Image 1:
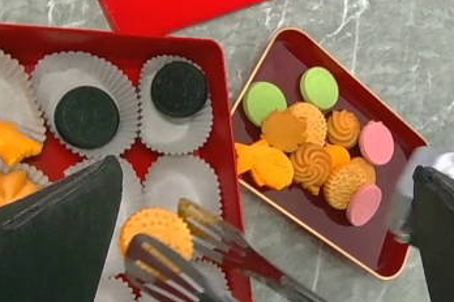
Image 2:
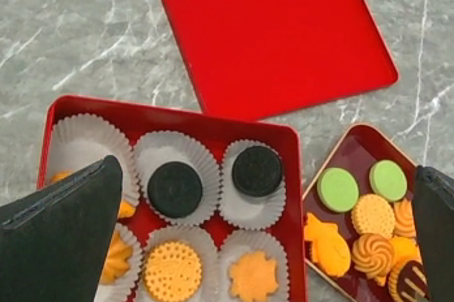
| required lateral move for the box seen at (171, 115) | left |
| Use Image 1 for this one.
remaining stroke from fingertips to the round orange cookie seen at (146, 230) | 2.2 inches |
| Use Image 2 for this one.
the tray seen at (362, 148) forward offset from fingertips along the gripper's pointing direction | 9.3 inches |
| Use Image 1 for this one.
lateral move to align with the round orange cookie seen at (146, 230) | 3.0 inches to the left |
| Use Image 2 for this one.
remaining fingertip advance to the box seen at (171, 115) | 6.9 inches |
